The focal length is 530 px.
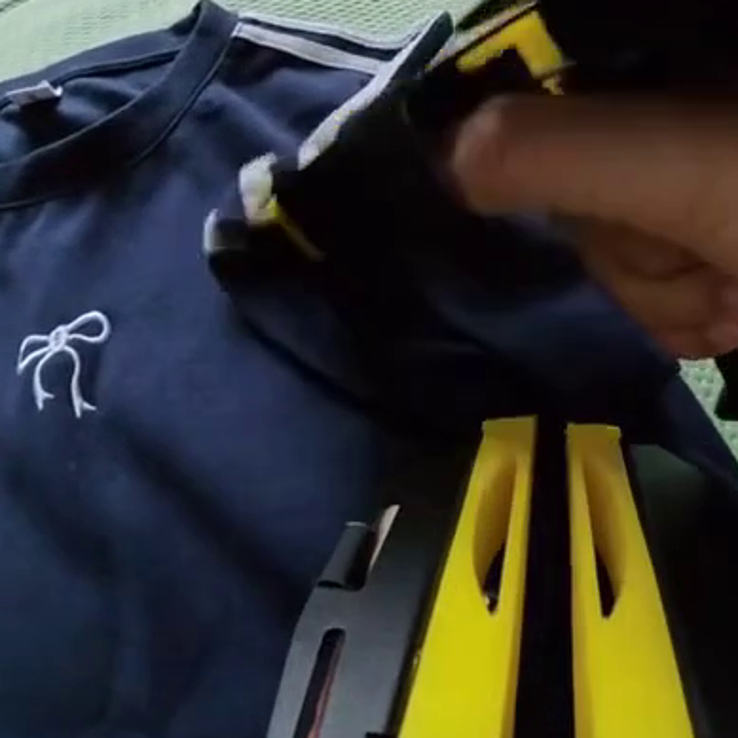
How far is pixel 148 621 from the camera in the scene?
191mm

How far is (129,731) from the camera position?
0.173 metres

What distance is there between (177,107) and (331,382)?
204mm

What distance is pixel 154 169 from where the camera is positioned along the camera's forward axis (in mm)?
290

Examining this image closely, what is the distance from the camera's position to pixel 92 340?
24.0cm

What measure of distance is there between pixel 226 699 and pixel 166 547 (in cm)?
6.2

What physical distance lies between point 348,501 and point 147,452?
0.086 m

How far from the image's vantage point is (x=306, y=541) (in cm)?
19.7

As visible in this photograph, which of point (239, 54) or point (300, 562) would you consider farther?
point (239, 54)

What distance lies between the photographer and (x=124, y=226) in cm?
27.1

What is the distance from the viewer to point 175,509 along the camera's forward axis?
20.7cm

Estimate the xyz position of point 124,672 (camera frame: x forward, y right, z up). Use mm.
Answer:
(182, -104, -109)

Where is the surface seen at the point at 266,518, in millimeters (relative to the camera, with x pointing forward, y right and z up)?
(201, -41, -55)

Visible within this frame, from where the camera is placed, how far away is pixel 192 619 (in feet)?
0.629

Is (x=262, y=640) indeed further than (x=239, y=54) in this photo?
No

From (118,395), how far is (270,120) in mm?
182

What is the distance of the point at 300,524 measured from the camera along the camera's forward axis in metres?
0.200

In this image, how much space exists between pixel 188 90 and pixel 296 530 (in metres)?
0.267

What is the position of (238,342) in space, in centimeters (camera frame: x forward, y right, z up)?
(24.1, -5.8, 1.2)

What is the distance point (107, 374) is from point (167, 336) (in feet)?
0.104
